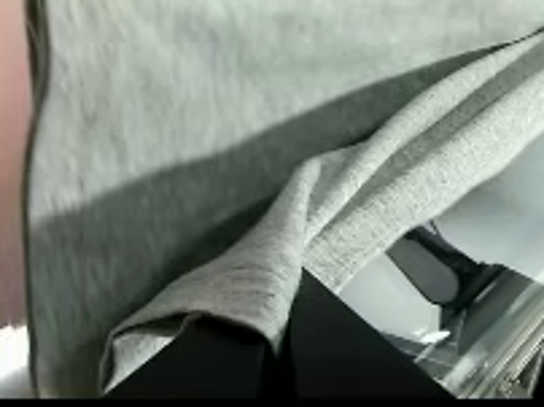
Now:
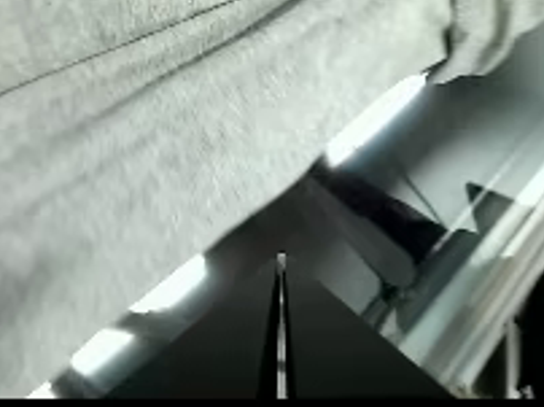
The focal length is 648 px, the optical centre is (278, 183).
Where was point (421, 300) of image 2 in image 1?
[505, 294]
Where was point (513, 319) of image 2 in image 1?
out of view
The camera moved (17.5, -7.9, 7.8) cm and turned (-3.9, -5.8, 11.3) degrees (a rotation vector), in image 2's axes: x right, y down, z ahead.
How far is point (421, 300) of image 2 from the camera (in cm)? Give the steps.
Same point in image 1: (505, 294)
Lens distortion: small
Corrected for the turn = (505, 294) rotated by (3.9, 5.8, -11.3) degrees = (593, 198)
Shift in x = 593 − 421 = 172 px
Pixels from centre = 593 − 278 = 315 px
Depth = (focal length × move right − pixels from centre × move ahead) / shift = (648 × 17.5 − 315 × 7.8) / 172 = (11340 − 2457) / 172 = 8883 / 172 = 51.6 cm
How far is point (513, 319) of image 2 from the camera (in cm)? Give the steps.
Same point in image 1: out of view, so can't triangulate
Depth ≈ 63.3 cm
